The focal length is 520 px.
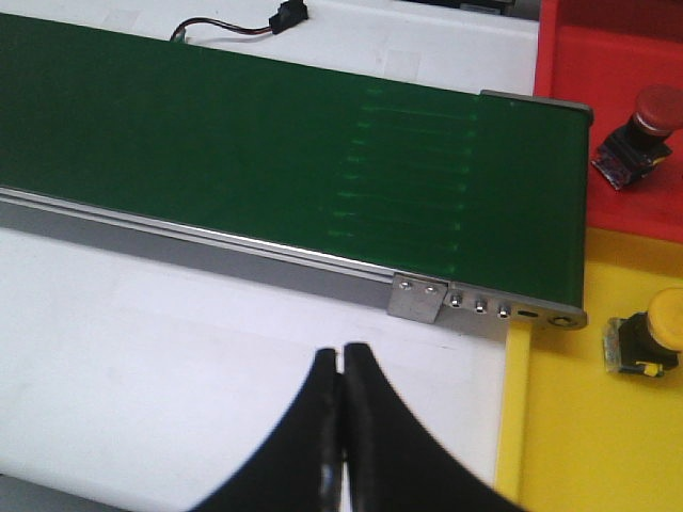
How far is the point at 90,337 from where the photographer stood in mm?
373

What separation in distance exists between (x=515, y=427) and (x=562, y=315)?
7.3 centimetres

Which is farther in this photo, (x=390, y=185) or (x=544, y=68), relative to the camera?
(x=544, y=68)

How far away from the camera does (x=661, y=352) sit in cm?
30.3

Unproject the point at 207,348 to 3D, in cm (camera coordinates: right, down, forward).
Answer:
(-9.7, 7.3, 36.9)

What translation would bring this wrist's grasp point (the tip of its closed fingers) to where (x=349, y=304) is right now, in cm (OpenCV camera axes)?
(0.3, 1.2, 26.4)

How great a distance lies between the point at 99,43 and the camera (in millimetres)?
403

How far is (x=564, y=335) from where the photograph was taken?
1.186 ft

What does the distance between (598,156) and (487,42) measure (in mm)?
161

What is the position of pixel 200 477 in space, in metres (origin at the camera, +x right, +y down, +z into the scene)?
(-0.091, 0.146, 0.331)

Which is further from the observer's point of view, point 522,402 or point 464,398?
point 464,398

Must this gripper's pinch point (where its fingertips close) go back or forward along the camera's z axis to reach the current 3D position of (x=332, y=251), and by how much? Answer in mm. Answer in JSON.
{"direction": "forward", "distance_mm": 205}

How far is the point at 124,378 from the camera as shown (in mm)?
360

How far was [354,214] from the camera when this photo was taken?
0.33m

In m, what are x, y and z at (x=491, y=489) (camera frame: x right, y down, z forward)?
(0.018, 0.030, 0.065)

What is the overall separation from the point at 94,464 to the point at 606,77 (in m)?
0.51

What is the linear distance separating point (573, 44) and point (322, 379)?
1.624 ft

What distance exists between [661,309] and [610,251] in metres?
0.09

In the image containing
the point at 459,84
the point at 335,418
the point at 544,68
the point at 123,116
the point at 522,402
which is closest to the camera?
the point at 335,418

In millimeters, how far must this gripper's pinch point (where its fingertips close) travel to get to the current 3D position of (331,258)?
206

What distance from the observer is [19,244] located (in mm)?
405

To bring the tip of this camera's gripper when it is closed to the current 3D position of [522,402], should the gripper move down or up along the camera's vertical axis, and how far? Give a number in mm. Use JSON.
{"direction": "down", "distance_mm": 64}

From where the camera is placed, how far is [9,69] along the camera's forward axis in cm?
39.2

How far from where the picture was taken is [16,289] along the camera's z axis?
388 mm

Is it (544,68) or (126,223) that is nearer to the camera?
(126,223)

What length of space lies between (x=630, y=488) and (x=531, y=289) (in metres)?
0.14

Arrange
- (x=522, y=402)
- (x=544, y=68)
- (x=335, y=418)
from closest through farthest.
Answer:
(x=335, y=418)
(x=522, y=402)
(x=544, y=68)
